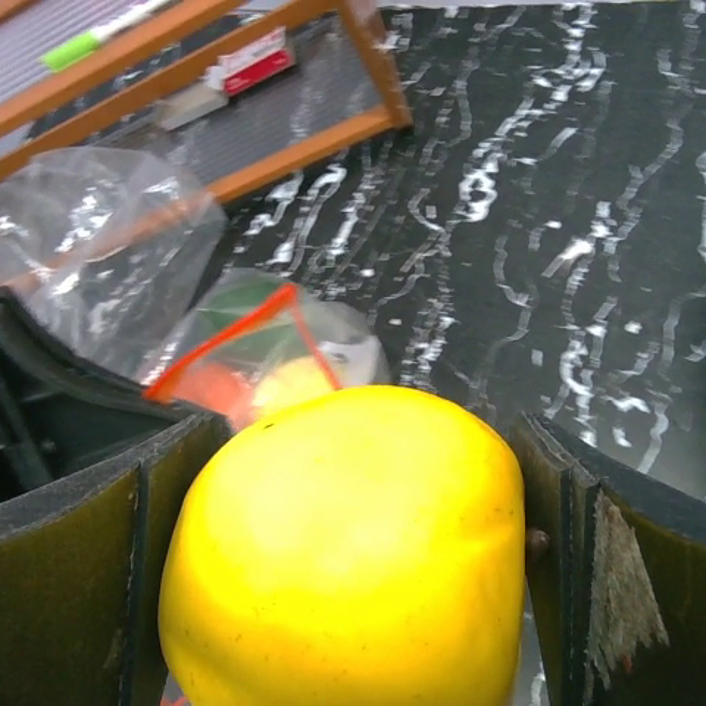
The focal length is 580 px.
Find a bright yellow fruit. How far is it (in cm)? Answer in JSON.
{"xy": [344, 567], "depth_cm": 9.1}
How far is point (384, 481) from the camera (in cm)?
9.9
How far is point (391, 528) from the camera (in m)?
0.094
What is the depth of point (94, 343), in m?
0.506
